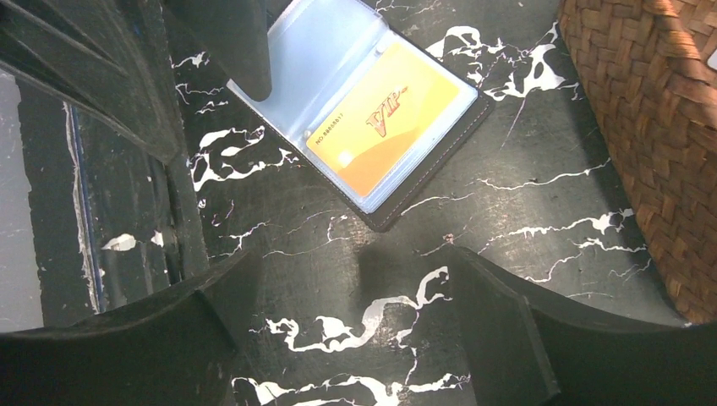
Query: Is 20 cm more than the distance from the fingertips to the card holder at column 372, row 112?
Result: yes
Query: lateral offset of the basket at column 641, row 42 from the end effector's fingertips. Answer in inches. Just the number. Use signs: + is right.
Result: +4.5
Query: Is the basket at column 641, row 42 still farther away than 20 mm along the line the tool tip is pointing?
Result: yes
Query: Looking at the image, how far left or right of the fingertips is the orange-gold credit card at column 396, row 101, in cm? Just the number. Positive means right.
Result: +2.6
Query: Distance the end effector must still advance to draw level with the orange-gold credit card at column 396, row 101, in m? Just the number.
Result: 0.110
